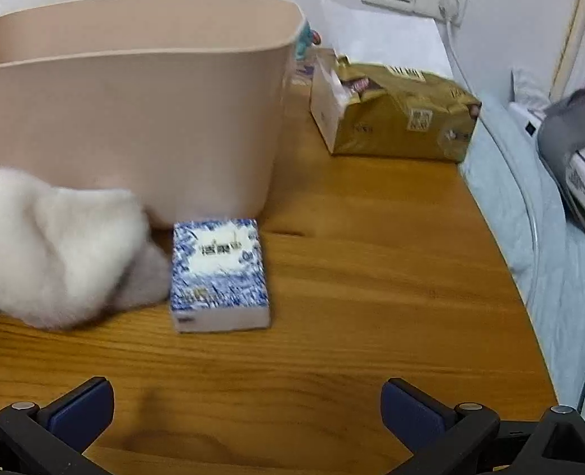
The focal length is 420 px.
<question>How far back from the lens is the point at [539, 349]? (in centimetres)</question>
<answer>~21.6 centimetres</answer>
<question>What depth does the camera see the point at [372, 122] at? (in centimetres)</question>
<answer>~32.8 centimetres</answer>
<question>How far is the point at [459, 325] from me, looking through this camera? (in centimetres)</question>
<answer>~22.2 centimetres</answer>
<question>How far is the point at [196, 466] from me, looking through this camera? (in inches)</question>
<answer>~5.8 inches</answer>
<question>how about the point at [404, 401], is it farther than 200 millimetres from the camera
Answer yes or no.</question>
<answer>No</answer>
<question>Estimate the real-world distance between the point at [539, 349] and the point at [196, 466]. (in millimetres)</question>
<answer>~204 millimetres</answer>
